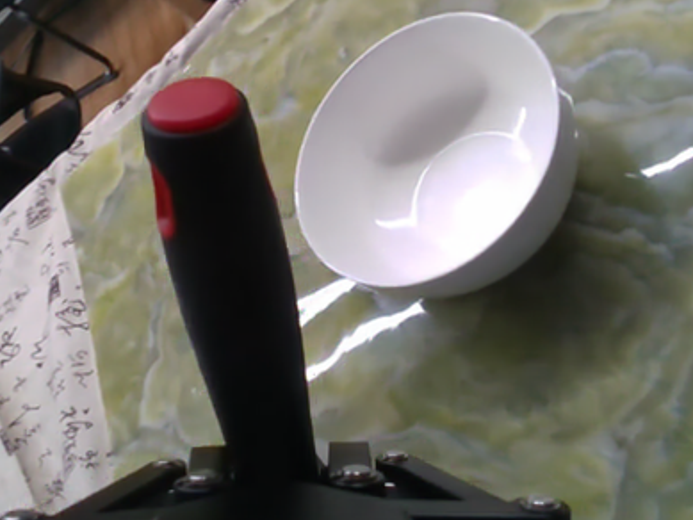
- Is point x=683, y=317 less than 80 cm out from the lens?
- yes
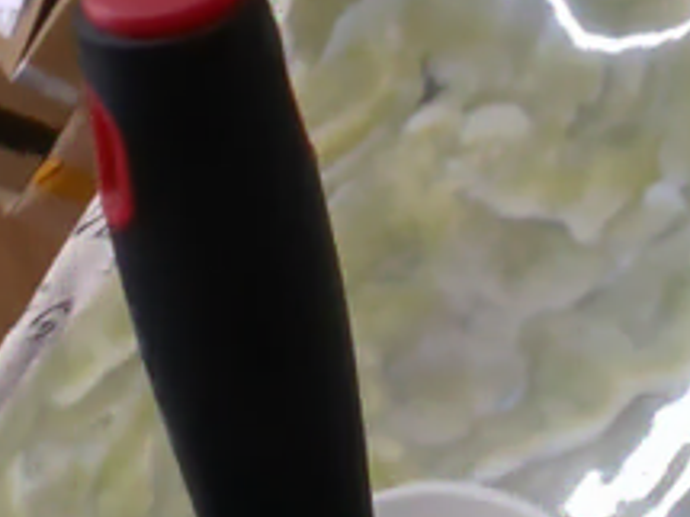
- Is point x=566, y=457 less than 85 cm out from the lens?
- yes
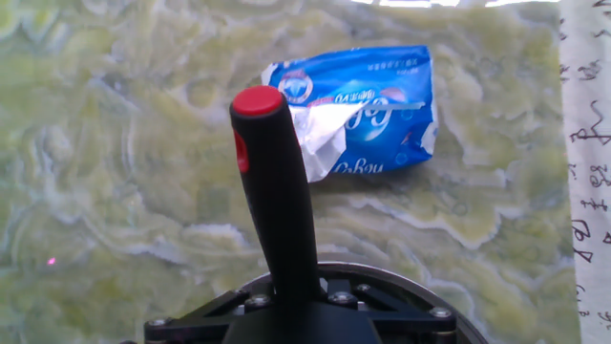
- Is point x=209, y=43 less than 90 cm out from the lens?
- yes
